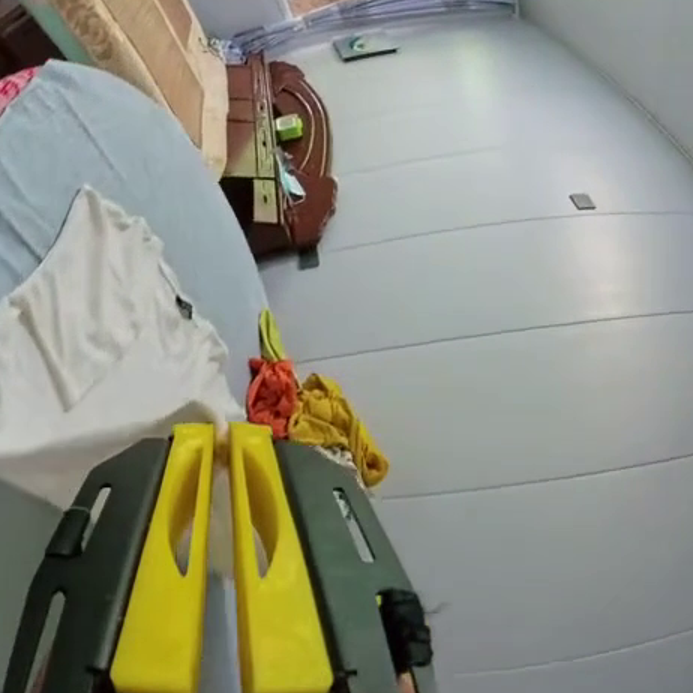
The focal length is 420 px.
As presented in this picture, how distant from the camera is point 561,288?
7.502ft

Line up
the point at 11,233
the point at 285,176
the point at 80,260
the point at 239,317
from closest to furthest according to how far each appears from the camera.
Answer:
the point at 11,233, the point at 80,260, the point at 239,317, the point at 285,176

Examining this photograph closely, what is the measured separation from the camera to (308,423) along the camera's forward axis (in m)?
1.50

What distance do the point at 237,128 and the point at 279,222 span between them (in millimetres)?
1184

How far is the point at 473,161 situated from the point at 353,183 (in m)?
0.87

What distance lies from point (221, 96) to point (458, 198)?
2088mm

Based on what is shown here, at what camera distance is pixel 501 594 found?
159.0cm

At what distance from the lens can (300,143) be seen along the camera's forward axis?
3.25 metres

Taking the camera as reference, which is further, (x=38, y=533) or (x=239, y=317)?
(x=239, y=317)

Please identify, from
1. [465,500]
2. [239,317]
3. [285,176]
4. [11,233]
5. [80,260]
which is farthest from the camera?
[285,176]

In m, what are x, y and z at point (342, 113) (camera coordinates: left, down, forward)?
(-0.073, -2.040, 3.545)

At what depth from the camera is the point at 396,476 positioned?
6.283ft

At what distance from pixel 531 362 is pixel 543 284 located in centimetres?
49.9

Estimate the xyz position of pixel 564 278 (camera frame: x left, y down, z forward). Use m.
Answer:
(-1.240, -0.417, 2.318)

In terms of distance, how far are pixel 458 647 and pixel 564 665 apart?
0.50 m

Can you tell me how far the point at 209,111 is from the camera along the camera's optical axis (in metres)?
2.95

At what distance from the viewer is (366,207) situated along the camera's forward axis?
2841 mm

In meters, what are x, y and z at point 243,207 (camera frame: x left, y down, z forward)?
(0.609, -0.900, 2.619)

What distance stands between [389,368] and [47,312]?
1824mm

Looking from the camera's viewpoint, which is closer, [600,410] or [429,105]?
[600,410]

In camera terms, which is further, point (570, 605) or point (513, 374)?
point (513, 374)

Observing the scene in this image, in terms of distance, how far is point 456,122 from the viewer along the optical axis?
321.0 cm

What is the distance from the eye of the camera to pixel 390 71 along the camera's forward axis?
3.83m
